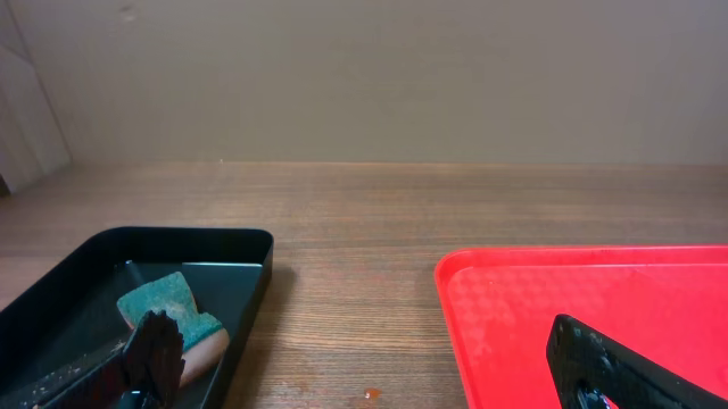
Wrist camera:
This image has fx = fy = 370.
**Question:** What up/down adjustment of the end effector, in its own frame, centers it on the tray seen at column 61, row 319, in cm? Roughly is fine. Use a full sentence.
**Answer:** The TCP, moving up or down in gripper coordinates to center on the tray seen at column 61, row 319, needs to go 16cm down.

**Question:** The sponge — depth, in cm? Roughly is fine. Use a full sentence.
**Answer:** Looking through the camera, the sponge is about 30cm away.

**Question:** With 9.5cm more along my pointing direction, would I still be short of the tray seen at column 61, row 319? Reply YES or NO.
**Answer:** YES

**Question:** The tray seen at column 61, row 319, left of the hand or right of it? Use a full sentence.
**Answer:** The tray seen at column 61, row 319 lies to the gripper's left.

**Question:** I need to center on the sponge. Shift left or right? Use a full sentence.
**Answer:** In this image, the sponge sits on the gripper's left.

